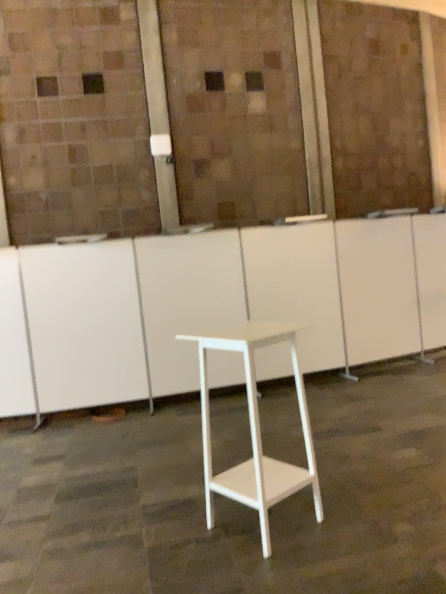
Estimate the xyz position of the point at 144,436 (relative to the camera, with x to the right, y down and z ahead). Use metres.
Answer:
(-0.75, 1.40, 4.78)

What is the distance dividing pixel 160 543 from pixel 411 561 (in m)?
1.37

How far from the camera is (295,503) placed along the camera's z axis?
3.19m

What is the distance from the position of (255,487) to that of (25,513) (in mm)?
1704

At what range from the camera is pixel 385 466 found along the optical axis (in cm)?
361

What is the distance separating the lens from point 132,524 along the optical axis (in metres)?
3.14

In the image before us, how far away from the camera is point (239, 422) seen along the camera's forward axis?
4.87 meters

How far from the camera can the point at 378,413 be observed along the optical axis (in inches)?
187

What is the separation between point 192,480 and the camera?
3.71 m

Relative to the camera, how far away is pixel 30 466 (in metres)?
4.31

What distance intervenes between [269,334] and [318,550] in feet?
3.90

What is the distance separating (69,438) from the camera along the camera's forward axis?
4.93 meters

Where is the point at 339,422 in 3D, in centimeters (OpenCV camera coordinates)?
(108, 121, 459)

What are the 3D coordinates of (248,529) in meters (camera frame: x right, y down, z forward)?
(0.16, 1.42, 2.96)

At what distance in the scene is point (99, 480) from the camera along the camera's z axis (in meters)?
3.86
